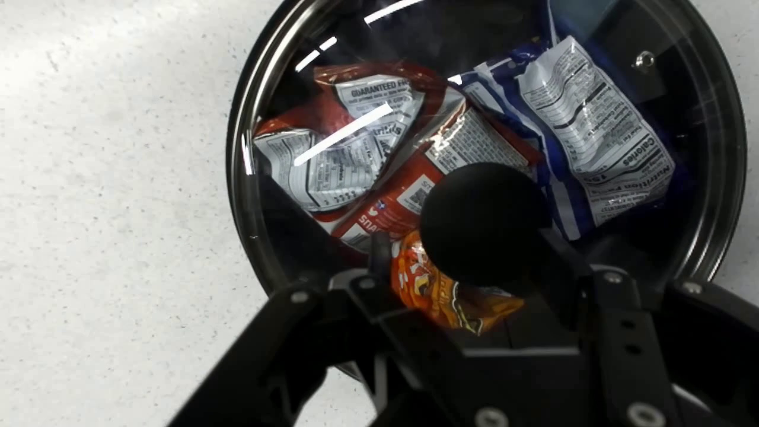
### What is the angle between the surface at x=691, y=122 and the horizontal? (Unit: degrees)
46°

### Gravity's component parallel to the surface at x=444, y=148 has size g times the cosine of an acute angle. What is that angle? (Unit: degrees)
85°

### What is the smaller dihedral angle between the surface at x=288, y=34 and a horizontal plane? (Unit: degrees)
35°

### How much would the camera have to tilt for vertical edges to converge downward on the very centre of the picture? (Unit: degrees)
18°

